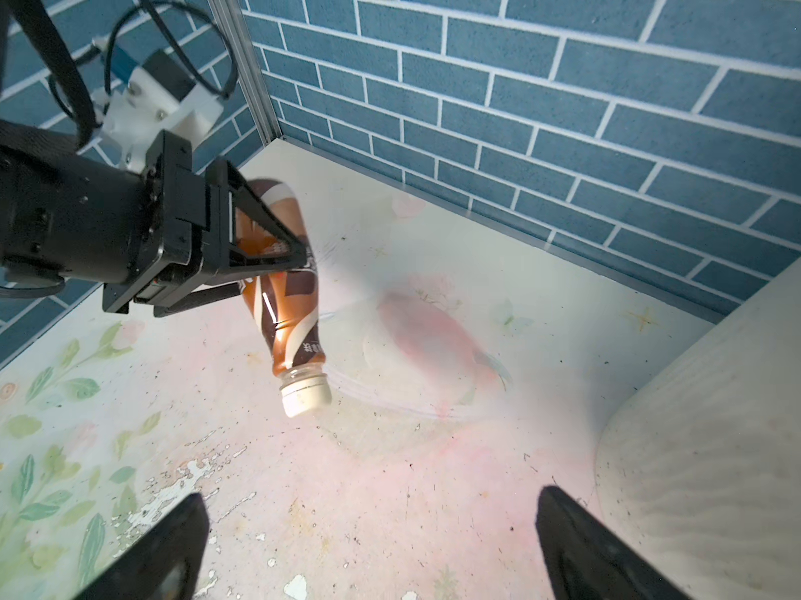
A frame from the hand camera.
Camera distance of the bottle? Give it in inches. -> 9.6
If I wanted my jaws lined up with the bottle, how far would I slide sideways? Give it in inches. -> left by 2.4
